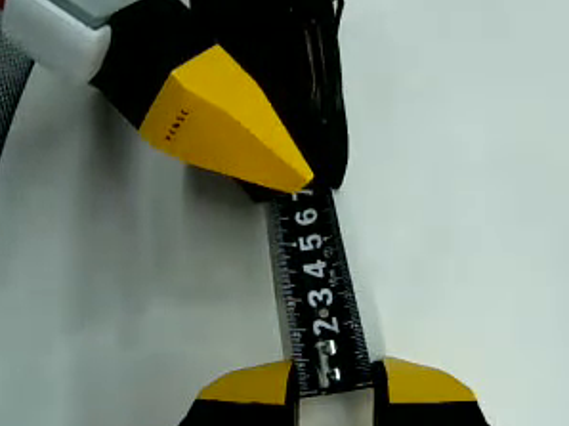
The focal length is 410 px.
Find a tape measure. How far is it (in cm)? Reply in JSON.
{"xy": [314, 277], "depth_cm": 12.1}
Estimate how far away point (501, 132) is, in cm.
17.7
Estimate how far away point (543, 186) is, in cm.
16.1
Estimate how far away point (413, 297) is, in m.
0.142
